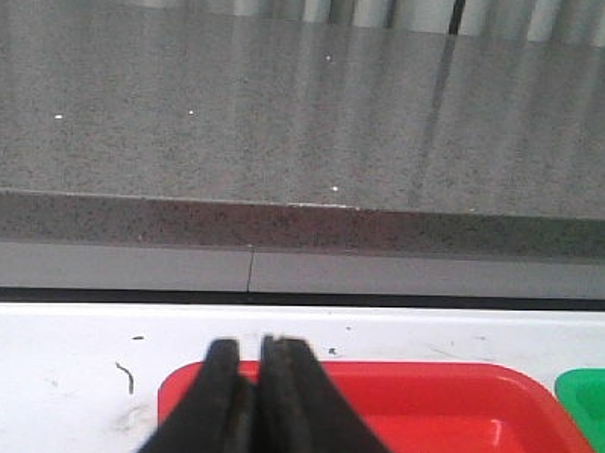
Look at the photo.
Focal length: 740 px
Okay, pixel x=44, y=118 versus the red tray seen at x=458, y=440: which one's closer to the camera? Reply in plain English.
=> The closer one is the red tray seen at x=458, y=440.
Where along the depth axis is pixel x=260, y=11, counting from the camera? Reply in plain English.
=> Looks like 106.5cm.
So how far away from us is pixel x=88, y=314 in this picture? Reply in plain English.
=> 56.7cm, roughly.
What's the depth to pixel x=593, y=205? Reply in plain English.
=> Approximately 63.7cm.
